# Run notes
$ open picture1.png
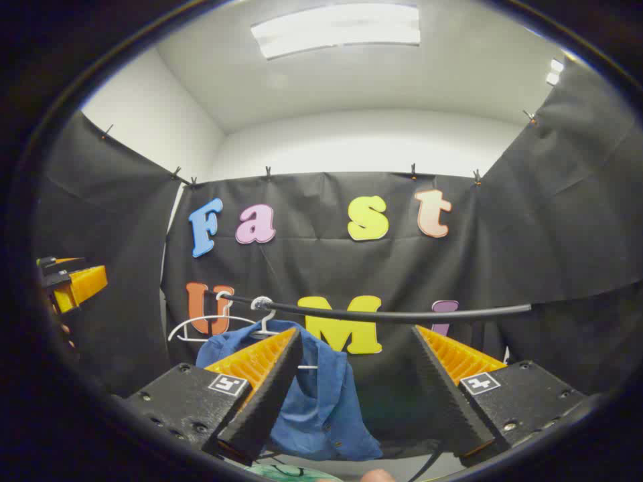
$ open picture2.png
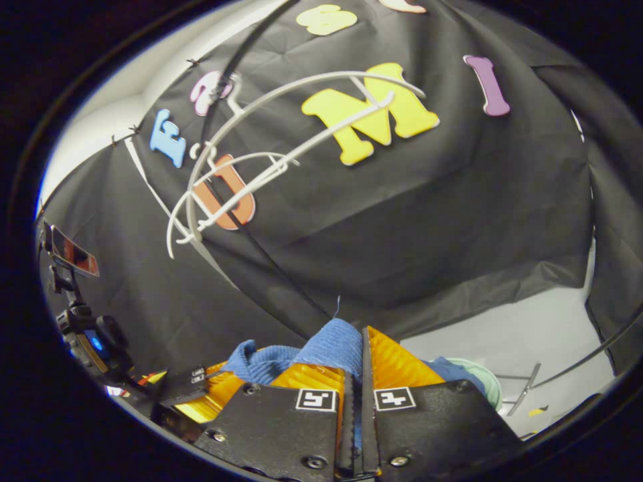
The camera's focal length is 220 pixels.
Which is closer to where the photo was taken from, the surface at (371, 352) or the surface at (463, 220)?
That would be the surface at (371, 352).

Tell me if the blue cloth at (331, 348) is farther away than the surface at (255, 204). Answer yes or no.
no

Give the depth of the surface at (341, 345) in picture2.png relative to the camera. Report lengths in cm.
I'd estimate 11cm.

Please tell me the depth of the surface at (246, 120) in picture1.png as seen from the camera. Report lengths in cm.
Close to 204cm.

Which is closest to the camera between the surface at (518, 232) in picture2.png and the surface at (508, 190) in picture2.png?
The surface at (508, 190) in picture2.png is closest.

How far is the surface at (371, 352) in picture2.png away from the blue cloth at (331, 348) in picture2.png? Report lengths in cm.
About 2cm.

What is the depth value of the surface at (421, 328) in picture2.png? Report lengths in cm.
The depth is 107cm.

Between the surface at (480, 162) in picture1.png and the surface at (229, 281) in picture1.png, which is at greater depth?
The surface at (480, 162) in picture1.png is the farther one.

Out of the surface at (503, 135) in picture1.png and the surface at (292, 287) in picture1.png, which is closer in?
the surface at (292, 287) in picture1.png

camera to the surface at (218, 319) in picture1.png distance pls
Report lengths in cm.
It's roughly 87cm from the lens.

